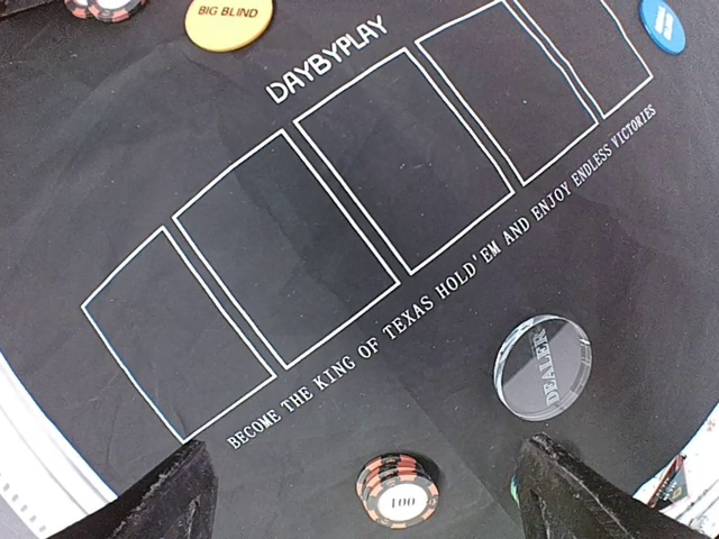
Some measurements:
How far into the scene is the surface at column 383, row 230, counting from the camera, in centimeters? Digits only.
18.3

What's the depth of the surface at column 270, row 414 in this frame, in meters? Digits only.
0.185

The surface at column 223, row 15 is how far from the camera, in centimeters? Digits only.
16.6

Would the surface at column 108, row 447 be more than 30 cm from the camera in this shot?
No.

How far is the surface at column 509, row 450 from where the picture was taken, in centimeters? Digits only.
19.6

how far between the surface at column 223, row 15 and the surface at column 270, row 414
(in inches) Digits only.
8.4

